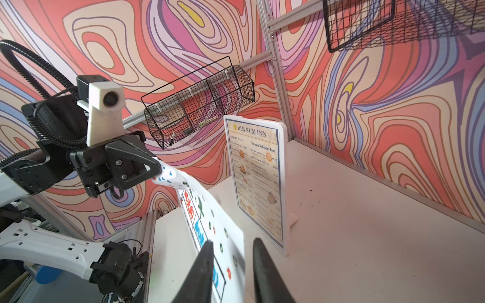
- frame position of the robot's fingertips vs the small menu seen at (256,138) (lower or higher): lower
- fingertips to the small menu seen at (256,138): 30.8 centimeters
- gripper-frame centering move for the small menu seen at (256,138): right by 4.8 centimeters, then down by 6.1 centimeters
